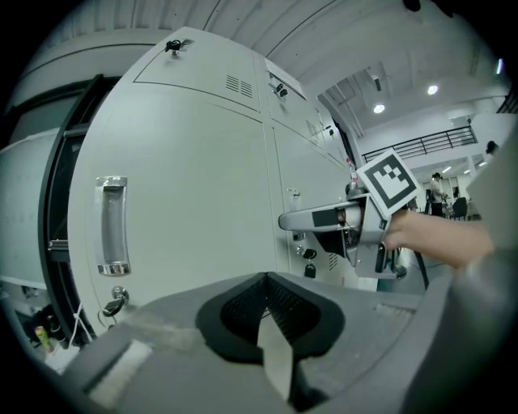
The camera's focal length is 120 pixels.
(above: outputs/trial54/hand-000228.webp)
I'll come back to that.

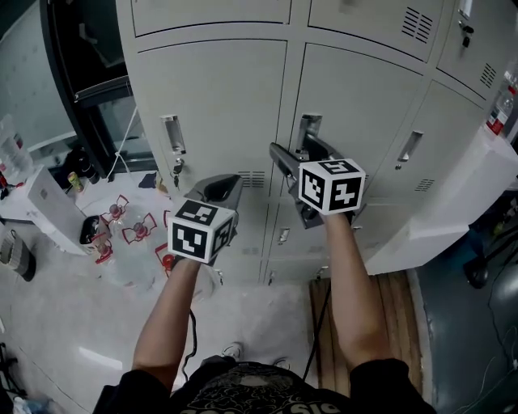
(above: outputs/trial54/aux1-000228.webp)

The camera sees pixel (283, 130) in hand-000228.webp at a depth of 0.268 m.
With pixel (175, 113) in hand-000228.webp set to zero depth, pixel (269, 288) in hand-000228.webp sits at -0.029 m.
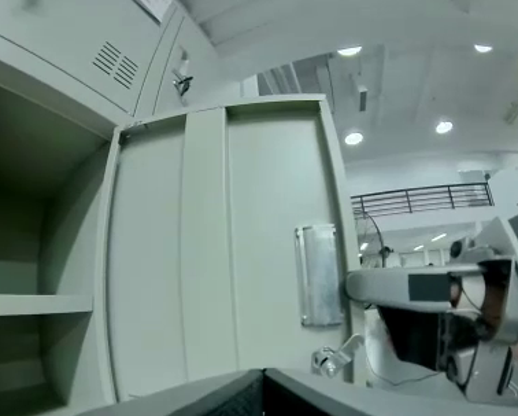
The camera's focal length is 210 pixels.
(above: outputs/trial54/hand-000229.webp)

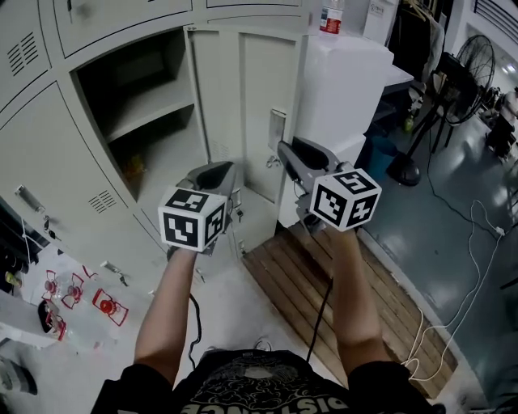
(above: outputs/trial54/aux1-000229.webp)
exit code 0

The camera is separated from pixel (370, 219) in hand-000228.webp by 0.110 m.
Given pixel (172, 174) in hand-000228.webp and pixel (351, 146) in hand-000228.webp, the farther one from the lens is pixel (351, 146) in hand-000228.webp.
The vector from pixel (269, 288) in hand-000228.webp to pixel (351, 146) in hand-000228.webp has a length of 6.370 m.
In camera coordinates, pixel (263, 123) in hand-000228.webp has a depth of 0.229 m.
